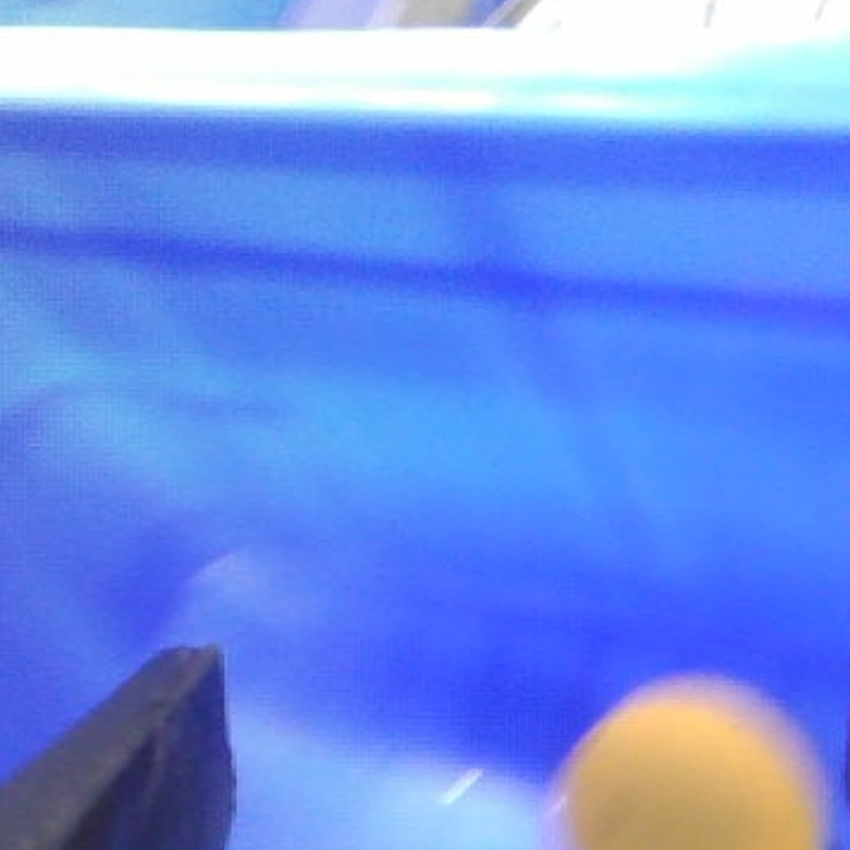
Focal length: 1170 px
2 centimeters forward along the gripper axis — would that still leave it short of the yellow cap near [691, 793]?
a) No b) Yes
b) Yes
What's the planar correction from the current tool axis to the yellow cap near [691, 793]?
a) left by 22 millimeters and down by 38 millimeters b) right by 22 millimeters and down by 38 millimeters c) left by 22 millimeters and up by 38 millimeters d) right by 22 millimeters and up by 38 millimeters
b) right by 22 millimeters and down by 38 millimeters
